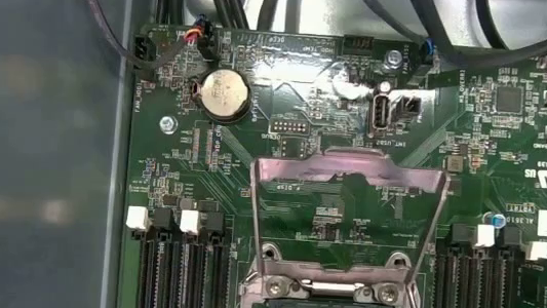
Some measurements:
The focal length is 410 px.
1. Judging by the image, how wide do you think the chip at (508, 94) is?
~1.1 centimeters
